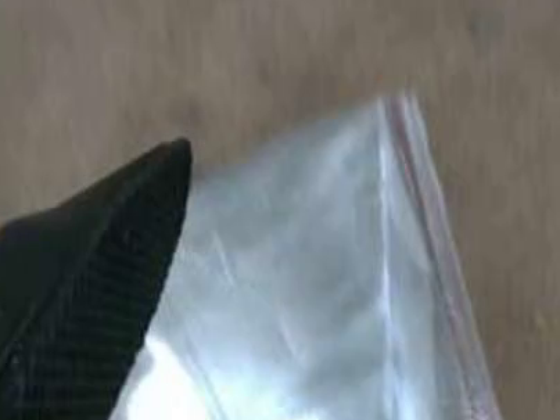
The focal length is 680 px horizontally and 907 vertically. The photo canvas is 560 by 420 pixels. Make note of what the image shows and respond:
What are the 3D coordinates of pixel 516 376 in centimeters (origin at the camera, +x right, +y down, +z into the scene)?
(16.1, 8.6, 44.6)

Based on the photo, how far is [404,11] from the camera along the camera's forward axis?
622 mm

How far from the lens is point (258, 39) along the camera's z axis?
2.093 feet

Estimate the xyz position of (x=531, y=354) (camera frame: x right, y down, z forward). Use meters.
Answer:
(0.174, 0.076, 0.450)

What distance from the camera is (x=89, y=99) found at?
2.091 ft

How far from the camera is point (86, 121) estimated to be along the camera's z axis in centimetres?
62.6

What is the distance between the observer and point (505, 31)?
23.13 inches

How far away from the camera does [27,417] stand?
78 mm

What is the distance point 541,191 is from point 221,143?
26.9 cm

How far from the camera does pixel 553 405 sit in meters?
0.43

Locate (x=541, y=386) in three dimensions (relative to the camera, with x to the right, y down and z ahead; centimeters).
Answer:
(17.7, 9.0, 43.9)

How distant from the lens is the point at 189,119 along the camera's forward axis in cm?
60.9

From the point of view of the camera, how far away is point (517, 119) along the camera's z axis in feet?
1.77
